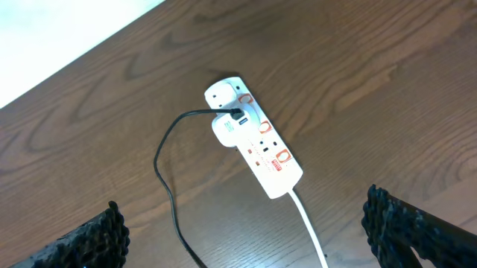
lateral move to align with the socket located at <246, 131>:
1.3 centimeters to the right
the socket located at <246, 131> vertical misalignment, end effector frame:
7.3 centimeters down
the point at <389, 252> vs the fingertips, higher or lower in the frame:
lower
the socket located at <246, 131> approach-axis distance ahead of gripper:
25.0 centimeters
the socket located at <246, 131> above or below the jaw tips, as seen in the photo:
above
